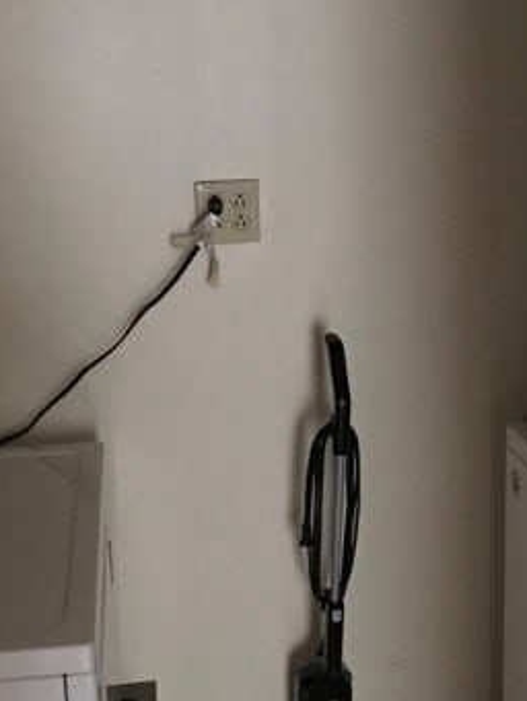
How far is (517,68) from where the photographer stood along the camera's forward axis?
1.93m

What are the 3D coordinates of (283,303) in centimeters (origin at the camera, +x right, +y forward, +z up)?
(3, 196, 7)

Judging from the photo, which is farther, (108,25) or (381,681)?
(381,681)

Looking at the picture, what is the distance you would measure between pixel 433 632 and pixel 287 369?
0.53m

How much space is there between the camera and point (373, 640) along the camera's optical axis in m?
2.13

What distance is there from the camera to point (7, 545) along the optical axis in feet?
5.10

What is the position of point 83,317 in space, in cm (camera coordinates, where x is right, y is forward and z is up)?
(-27, 191, 5)

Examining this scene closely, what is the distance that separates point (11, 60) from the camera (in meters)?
1.80

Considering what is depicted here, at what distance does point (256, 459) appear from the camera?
202cm

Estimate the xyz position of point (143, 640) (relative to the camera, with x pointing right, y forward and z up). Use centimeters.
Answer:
(-19, 206, -47)

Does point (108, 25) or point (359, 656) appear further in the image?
point (359, 656)

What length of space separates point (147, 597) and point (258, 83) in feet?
2.71

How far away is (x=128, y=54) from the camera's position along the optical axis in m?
1.82

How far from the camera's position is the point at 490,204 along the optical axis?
1.97 meters

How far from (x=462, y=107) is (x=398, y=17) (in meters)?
0.17

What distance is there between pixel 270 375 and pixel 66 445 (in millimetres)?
331

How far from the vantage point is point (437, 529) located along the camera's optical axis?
6.90 feet

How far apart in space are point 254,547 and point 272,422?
0.21 m

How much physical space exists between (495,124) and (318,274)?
14.0 inches

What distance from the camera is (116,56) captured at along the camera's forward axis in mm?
1822
